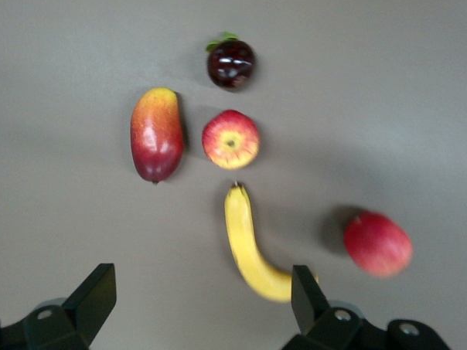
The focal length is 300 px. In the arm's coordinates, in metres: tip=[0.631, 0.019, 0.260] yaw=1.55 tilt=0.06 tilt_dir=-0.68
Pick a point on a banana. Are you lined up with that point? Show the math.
Banana: at (271, 283)
Where the gripper would land: (221, 185)
Error right in the picture ~ 0.069 m
Error up in the picture ~ -0.134 m
Picture right, in the arm's axes = (cos(yaw), sin(yaw)) = (cos(1.55), sin(1.55)) = (0.021, 1.000)
Picture up, in the arm's axes = (-sin(yaw), cos(yaw)) = (-1.000, 0.021)
Move = error right * picture right + error up * picture up = 0.069 * (0.021, 1.000) + (-0.134) * (-1.000, 0.021) = (0.135, 0.066) m
New position = tip + move = (0.631, 0.019) + (0.135, 0.066) = (0.766, 0.085) m
Length of the move = sqrt(0.135**2 + 0.066**2) = 0.150 m
Lined up (within 0.02 m)? 0.150 >= 0.02, so no
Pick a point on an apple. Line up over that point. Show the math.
Apple: at (230, 135)
Where the gripper would land: (221, 185)
Error right in the picture ~ 0.014 m
Error up in the picture ~ 0.073 m
Picture right, in the arm's axes = (cos(yaw), sin(yaw)) = (cos(1.55), sin(1.55)) = (0.021, 1.000)
Picture up, in the arm's axes = (-sin(yaw), cos(yaw)) = (-1.000, 0.021)
Move = error right * picture right + error up * picture up = 0.014 * (0.021, 1.000) + 0.073 * (-1.000, 0.021) = (-0.073, 0.016) m
New position = tip + move = (0.631, 0.019) + (-0.073, 0.016) = (0.558, 0.035) m
Length of the move = sqrt((-0.073)**2 + 0.016**2) = 0.075 m
Already lined up (within 0.02 m)? 0.075 >= 0.02, so no
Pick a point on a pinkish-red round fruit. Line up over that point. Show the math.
Pinkish-red round fruit: at (378, 245)
Where the gripper would land: (221, 185)
Error right in the picture ~ 0.193 m
Error up in the picture ~ -0.062 m
Picture right, in the arm's axes = (cos(yaw), sin(yaw)) = (cos(1.55), sin(1.55)) = (0.021, 1.000)
Picture up, in the arm's axes = (-sin(yaw), cos(yaw)) = (-1.000, 0.021)
Move = error right * picture right + error up * picture up = 0.193 * (0.021, 1.000) + (-0.062) * (-1.000, 0.021) = (0.066, 0.192) m
New position = tip + move = (0.631, 0.019) + (0.066, 0.192) = (0.697, 0.211) m
Length of the move = sqrt(0.066**2 + 0.192**2) = 0.203 m
Already lined up (within 0.02 m)? 0.203 >= 0.02, so no
